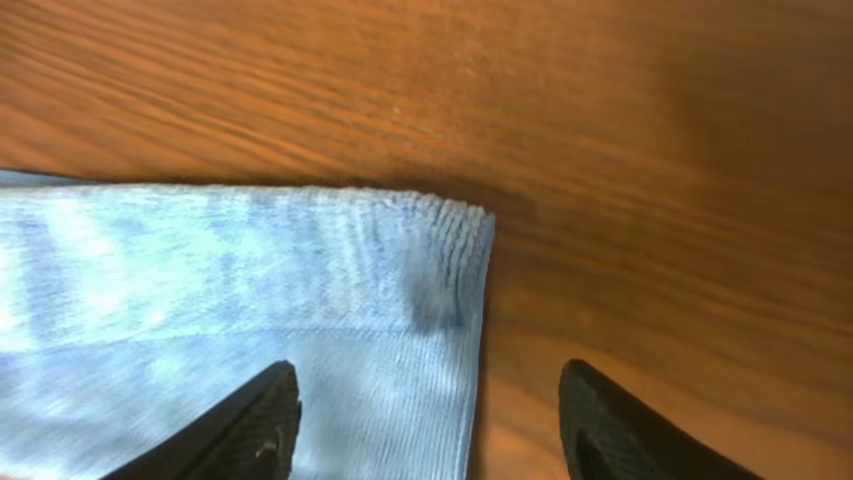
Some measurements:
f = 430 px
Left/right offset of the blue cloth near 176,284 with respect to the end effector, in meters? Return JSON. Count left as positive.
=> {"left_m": 0.096}
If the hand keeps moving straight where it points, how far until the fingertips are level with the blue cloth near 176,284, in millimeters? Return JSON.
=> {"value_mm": 72}
